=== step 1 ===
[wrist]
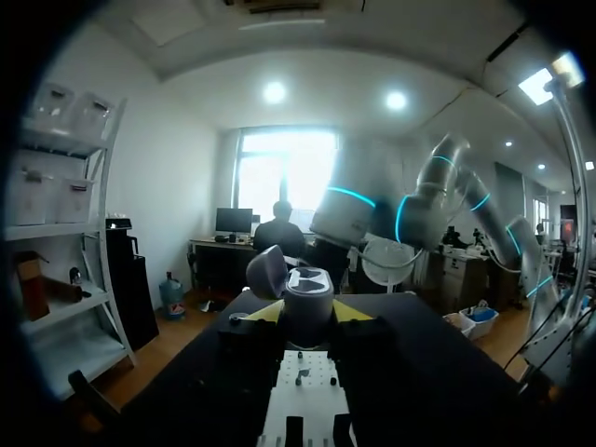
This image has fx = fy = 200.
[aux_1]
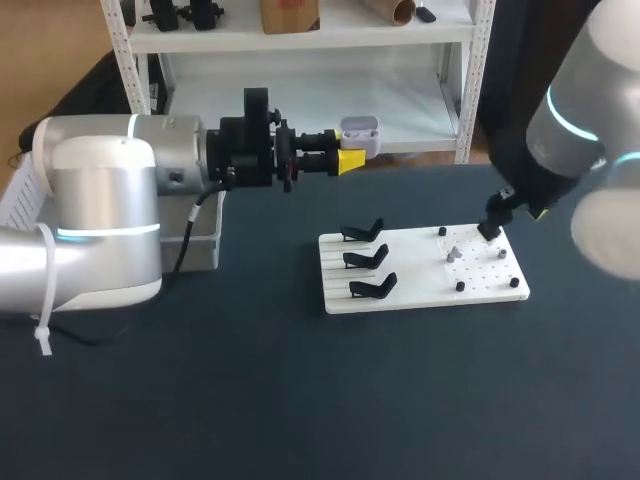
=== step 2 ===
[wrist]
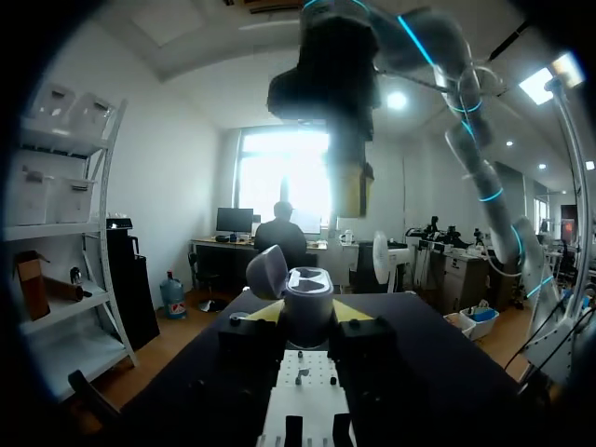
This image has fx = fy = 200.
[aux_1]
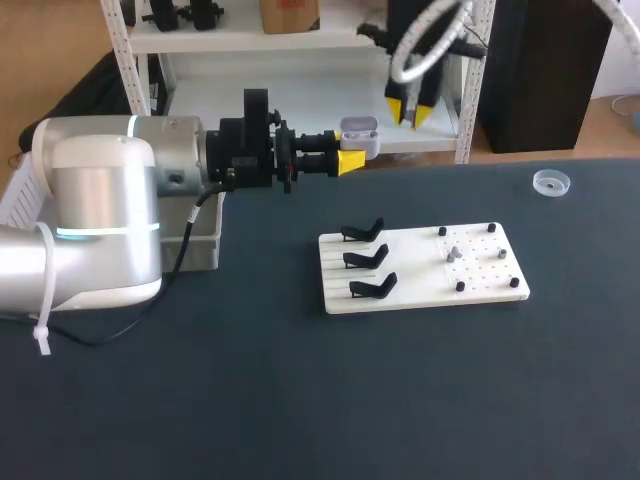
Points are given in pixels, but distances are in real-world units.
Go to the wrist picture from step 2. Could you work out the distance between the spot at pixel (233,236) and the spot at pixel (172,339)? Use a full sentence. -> The direct distance between the spot at pixel (233,236) and the spot at pixel (172,339) works out to 1.41 metres.
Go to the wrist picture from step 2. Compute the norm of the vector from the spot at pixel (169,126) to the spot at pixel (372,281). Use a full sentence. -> The direct distance between the spot at pixel (169,126) and the spot at pixel (372,281) works out to 2.69 metres.
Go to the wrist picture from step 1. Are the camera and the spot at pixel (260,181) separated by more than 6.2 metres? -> no
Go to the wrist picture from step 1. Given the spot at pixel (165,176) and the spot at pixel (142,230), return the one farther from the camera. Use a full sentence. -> Comparing how far the spot at pixel (165,176) and the spot at pixel (142,230) are from the camera, the farther is the spot at pixel (165,176).
